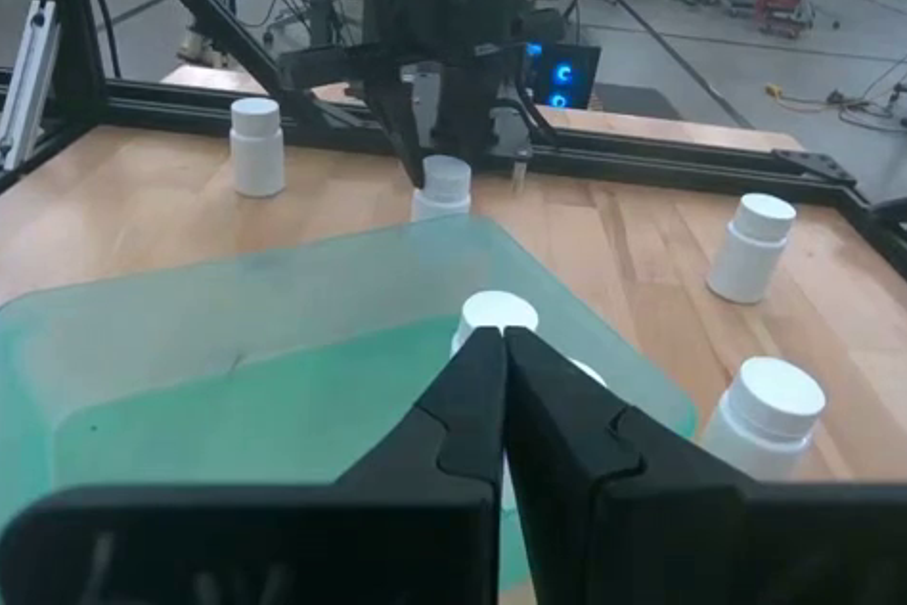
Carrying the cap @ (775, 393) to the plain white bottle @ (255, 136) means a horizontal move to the left in the frame.
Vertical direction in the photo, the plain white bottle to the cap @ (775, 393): down.
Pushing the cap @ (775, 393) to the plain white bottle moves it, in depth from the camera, farther
